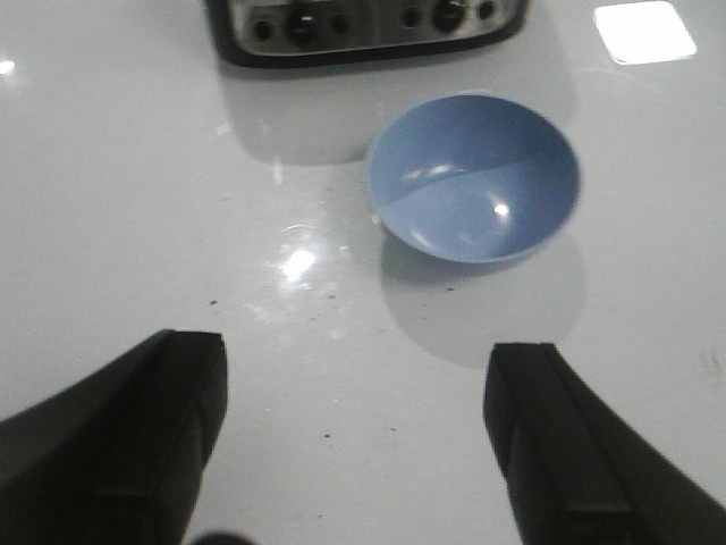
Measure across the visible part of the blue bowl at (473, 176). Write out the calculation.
Physical size ≈ 13.2 cm
Edge pixels: (368, 178), (580, 178)
Apparent size = 580 − 368 = 212 px
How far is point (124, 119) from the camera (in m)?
0.47
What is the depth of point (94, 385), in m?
0.09
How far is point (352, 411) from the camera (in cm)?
33.1
